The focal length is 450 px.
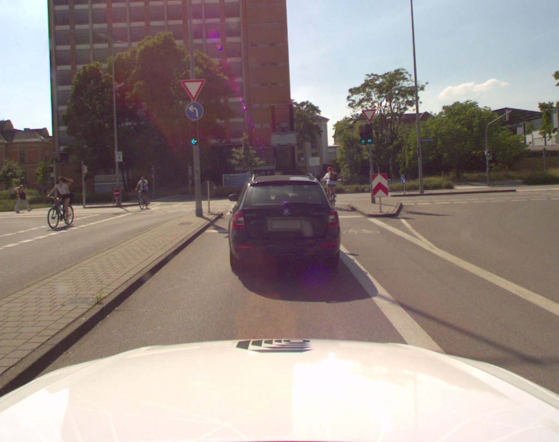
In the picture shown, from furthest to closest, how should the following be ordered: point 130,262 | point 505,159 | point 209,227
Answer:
point 505,159 → point 209,227 → point 130,262

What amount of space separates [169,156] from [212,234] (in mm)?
42569

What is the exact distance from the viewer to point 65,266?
776cm

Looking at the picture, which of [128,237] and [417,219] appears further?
[417,219]

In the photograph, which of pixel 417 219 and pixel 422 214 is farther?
pixel 422 214

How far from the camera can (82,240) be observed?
11.2m

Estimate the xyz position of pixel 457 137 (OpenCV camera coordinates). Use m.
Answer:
(16.74, -7.92, 42.46)

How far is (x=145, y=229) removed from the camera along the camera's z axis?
514 inches

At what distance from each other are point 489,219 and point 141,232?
973cm

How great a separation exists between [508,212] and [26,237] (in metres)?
14.5

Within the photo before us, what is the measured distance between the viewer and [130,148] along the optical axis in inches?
1932

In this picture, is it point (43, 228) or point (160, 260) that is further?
point (43, 228)

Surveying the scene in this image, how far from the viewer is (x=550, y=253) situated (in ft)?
26.5

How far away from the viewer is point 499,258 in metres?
7.74

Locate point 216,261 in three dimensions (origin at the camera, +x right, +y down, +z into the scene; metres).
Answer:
(-1.10, 0.66, 7.82)

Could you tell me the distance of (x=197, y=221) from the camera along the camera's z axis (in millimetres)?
13159

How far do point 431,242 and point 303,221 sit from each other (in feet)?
13.5

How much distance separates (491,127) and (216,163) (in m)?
30.7

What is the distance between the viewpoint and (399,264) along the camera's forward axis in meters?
7.45

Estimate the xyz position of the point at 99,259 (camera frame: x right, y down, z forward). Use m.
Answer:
(-3.06, 0.62, 7.64)

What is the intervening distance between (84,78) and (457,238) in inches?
2012

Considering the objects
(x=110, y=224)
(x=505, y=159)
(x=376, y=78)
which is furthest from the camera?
(x=376, y=78)

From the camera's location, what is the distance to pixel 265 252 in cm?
642
